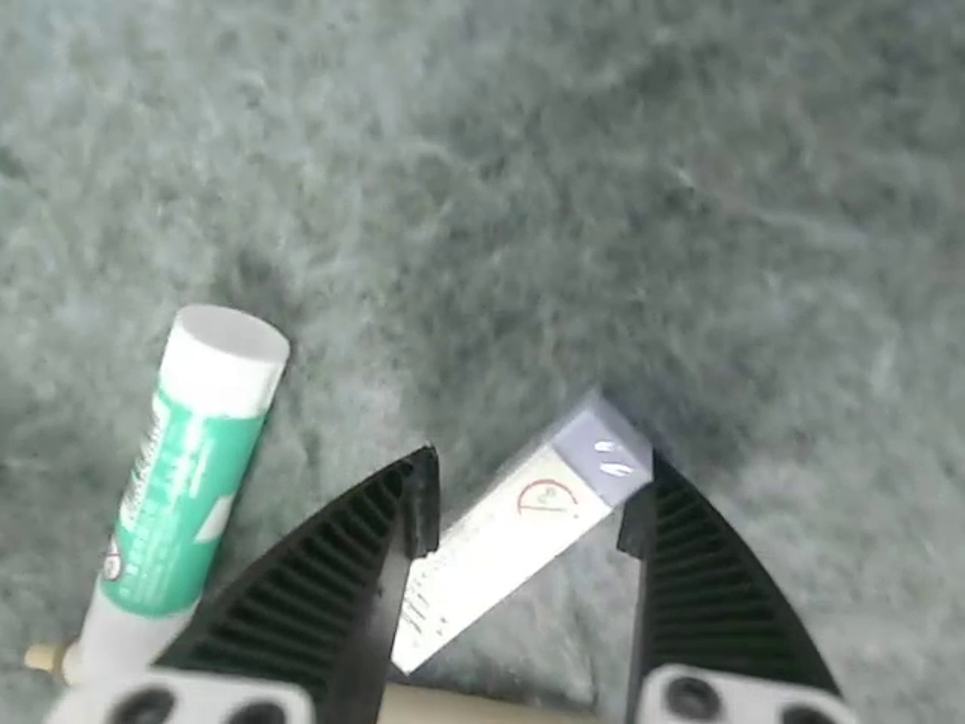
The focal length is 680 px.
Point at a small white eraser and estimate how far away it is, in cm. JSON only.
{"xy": [505, 545], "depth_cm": 12.2}
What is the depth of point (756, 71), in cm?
10.6
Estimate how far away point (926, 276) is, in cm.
10.7
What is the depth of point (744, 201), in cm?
11.0
